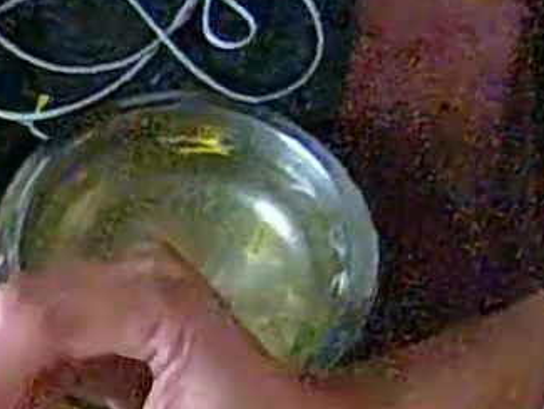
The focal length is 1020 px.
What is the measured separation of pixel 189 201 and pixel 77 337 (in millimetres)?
433

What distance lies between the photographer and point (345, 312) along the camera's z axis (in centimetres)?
64.7

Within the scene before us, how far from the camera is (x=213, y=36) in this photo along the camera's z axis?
0.793m

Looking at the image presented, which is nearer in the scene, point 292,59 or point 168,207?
point 168,207

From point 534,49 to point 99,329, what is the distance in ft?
1.686

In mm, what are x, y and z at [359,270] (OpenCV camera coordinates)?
(55, 42, 656)

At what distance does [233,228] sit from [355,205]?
0.083 m

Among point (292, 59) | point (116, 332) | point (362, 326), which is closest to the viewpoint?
point (116, 332)

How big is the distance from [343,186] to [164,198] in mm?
119

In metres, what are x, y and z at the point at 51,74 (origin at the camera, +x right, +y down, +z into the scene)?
(-0.171, -0.100, 0.783)

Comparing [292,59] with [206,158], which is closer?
[206,158]

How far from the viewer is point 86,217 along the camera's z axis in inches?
26.04

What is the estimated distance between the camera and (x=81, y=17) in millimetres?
799

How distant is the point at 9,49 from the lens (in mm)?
772

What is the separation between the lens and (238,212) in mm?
688

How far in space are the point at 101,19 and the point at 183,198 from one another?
199mm

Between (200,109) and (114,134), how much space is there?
2.38 inches

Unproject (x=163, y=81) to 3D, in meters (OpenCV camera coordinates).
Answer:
(-0.084, -0.095, 0.781)

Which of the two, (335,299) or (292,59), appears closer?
(335,299)

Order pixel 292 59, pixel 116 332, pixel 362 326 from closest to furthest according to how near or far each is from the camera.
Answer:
pixel 116 332 < pixel 362 326 < pixel 292 59

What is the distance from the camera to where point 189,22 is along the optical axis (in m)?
0.797

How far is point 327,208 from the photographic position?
668 millimetres

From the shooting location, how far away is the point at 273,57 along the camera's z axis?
2.613 feet
